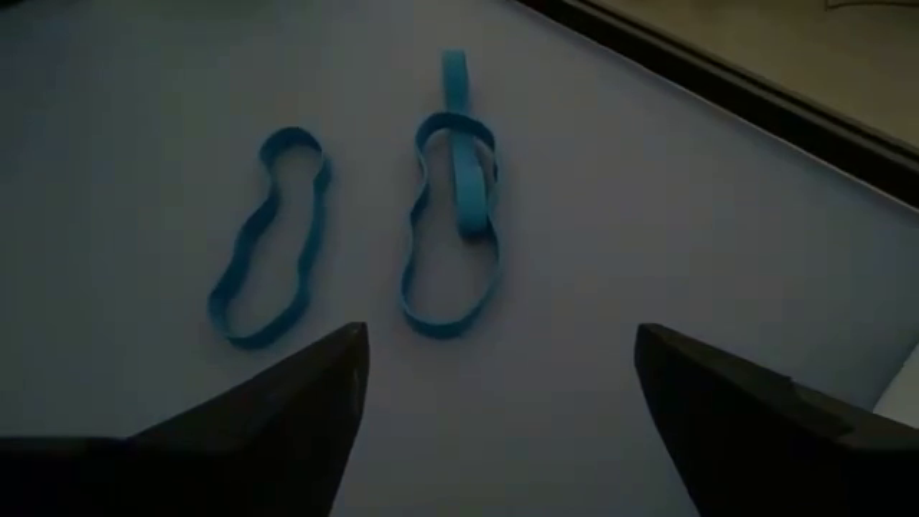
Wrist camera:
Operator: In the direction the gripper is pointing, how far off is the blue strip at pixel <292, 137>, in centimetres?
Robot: Roughly 22.8 centimetres
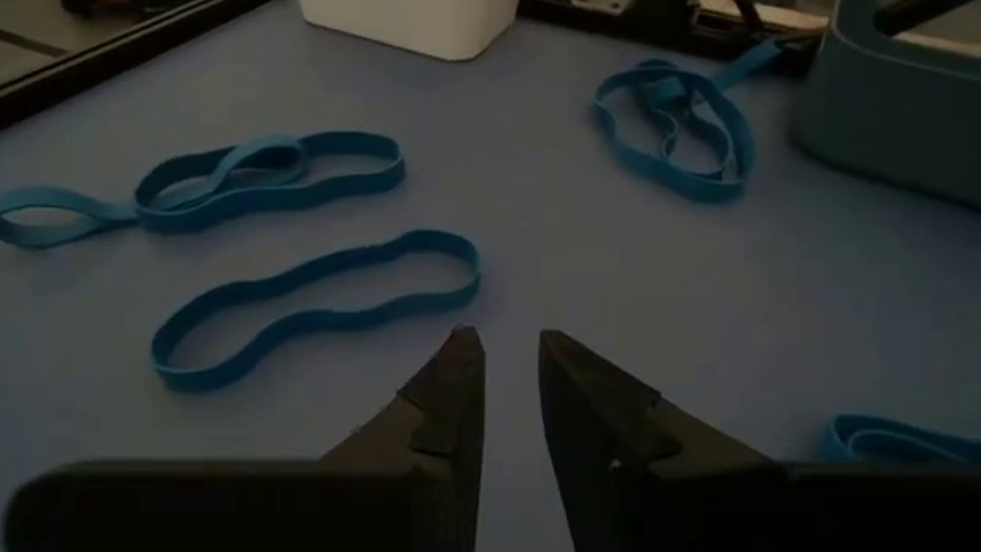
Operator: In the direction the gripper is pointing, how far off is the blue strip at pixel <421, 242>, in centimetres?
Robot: Roughly 17.1 centimetres
